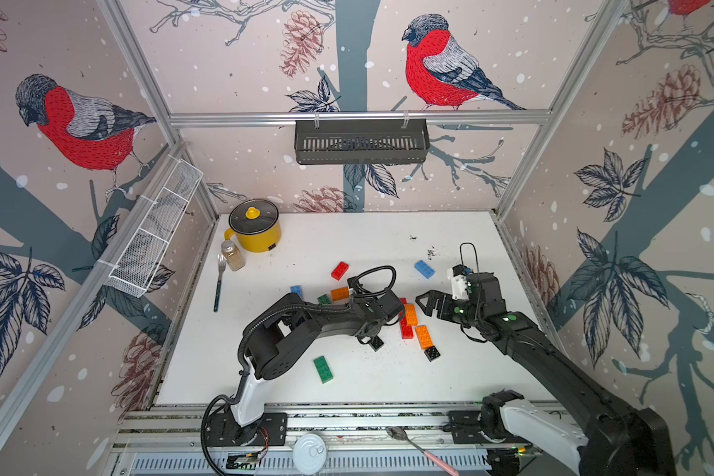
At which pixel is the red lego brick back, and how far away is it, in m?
(340, 270), 1.032 m
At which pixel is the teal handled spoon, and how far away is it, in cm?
(221, 261), 107.1 cm
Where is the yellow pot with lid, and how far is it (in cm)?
(255, 222), 113.4 cm
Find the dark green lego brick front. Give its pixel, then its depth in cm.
(325, 374), 82.2 cm
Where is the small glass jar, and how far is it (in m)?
(234, 259), 1.016 m
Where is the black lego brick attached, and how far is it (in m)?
(432, 353), 0.851 m
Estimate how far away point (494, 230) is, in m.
1.182
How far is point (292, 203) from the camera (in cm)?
123.9
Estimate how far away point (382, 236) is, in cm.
115.4
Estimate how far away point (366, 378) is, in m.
0.833
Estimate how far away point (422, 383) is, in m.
0.820
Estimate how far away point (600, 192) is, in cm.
74.5
